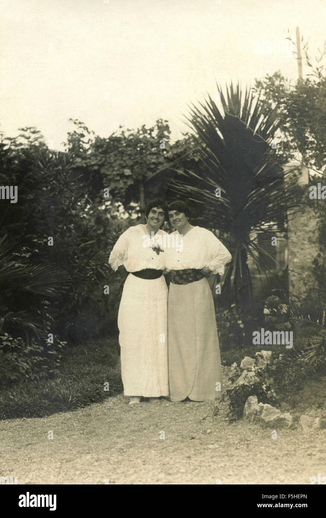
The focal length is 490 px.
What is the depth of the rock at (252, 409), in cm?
469.5
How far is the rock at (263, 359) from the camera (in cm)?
503.1
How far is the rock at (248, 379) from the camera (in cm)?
486.7
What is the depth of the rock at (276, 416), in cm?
459.0
